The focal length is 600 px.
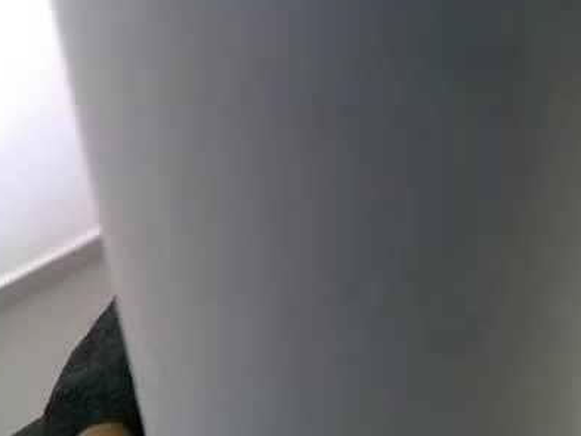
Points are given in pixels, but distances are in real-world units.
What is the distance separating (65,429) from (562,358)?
0.052m

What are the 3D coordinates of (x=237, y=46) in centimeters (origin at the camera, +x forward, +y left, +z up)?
(4.7, 0.4, 1.4)

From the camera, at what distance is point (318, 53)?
0.153 feet

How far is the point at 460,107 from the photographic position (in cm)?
4.8

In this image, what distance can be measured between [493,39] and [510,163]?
0.011 m

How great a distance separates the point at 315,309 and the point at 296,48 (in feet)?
0.080

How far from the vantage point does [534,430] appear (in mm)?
65

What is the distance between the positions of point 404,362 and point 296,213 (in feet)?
0.062

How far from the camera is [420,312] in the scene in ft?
0.186

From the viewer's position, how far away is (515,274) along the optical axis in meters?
0.055

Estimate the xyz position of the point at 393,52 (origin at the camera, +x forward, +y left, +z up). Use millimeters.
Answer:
(46, -8, 13)

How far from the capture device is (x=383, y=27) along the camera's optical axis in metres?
0.046

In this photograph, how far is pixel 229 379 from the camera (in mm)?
63

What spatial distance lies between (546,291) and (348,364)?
20 millimetres

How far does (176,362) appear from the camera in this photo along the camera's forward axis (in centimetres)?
6.6

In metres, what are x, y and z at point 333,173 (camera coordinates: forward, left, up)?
(0.050, -0.004, 0.004)

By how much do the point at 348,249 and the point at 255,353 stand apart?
0.016m

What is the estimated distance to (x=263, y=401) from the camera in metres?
0.063
